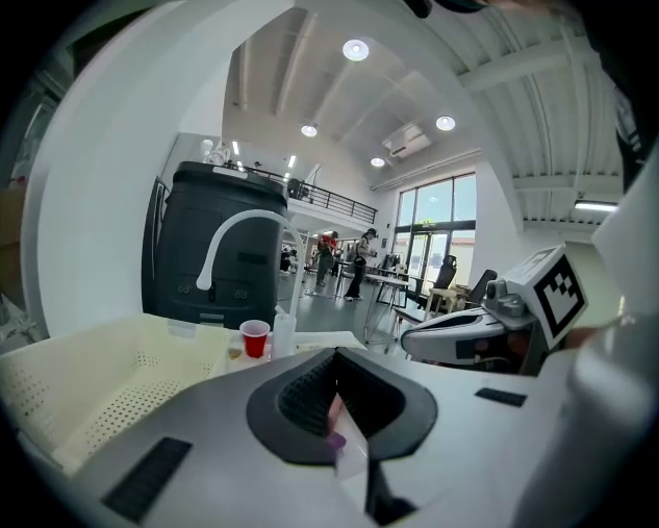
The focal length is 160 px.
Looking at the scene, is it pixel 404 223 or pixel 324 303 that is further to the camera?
pixel 404 223

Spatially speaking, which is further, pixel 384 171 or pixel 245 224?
pixel 384 171

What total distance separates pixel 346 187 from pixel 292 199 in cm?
226.2

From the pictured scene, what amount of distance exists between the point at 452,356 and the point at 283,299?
255.1 cm

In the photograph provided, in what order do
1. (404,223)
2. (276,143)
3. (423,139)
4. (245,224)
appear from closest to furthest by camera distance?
(245,224) < (423,139) < (276,143) < (404,223)

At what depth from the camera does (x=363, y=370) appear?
7.1 cm

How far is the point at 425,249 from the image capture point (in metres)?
4.821

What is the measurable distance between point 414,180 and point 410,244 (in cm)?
241.0

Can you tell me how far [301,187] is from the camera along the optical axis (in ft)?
18.662

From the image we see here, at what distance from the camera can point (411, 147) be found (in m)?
4.349

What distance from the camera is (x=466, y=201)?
3.675 metres

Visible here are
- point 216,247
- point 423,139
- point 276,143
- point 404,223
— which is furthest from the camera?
point 404,223

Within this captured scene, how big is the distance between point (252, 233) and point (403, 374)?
0.658m

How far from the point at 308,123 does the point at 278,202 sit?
6032 mm

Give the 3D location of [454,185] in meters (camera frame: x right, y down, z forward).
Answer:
(4.070, -2.585, 4.037)

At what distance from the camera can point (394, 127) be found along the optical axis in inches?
154.84

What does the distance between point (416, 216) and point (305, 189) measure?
435.1cm

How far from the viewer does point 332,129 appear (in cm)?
466.8

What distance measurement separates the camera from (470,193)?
357.0 cm

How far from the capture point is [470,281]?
326.5 centimetres

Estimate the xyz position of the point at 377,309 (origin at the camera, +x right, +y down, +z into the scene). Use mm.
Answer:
(896, 859, 2808)

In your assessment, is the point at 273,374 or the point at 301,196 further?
the point at 301,196

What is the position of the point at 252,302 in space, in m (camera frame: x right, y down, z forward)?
(-0.328, 0.163, 0.621)
